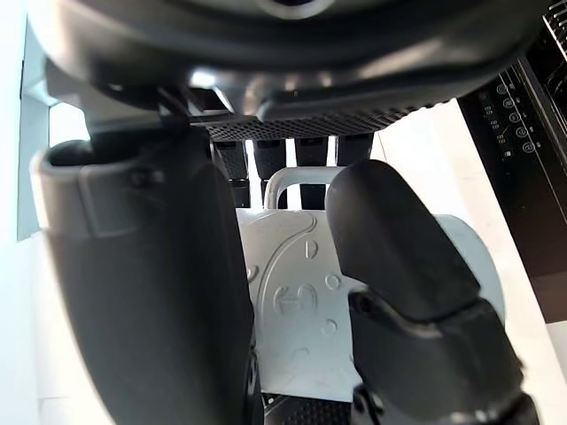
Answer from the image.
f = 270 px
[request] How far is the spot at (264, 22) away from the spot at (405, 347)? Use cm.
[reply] 6.9
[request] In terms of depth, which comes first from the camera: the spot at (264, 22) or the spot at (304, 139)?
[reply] spot at (264, 22)
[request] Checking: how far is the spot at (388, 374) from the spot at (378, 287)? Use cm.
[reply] 2.1
